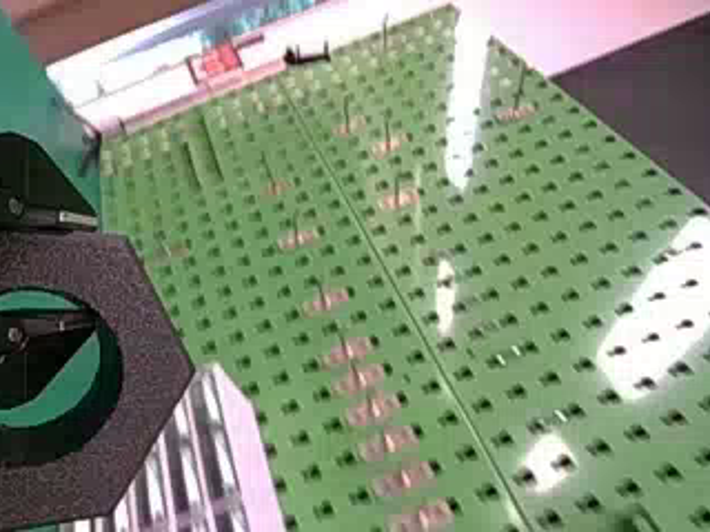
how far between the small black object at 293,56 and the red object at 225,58 0.576 m
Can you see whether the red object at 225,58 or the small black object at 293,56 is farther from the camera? the red object
